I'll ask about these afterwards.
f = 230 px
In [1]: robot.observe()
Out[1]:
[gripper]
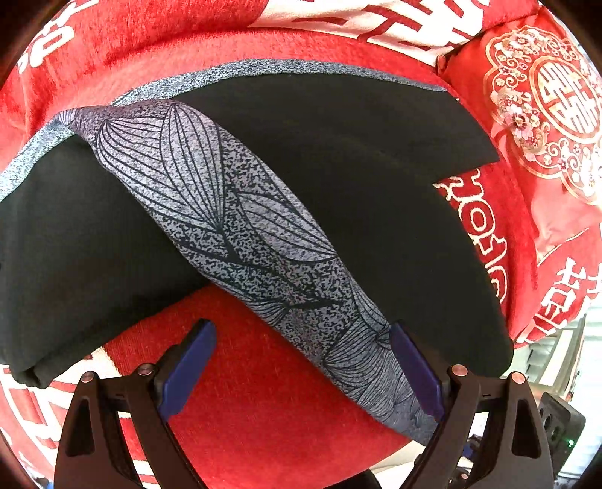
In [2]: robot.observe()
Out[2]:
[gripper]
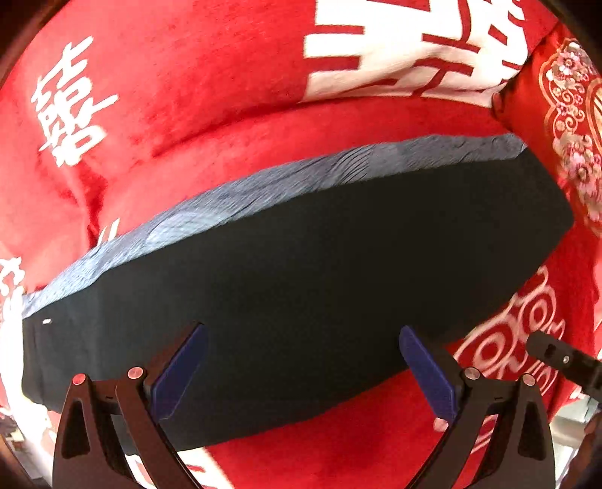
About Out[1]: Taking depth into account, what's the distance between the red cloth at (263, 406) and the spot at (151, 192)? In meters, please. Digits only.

0.135

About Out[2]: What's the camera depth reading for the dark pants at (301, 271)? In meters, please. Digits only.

0.149

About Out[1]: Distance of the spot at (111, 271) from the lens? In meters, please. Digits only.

0.099

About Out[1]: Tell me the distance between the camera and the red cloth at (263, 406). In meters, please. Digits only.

0.117

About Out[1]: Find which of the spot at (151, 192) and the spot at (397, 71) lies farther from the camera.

spot at (397, 71)

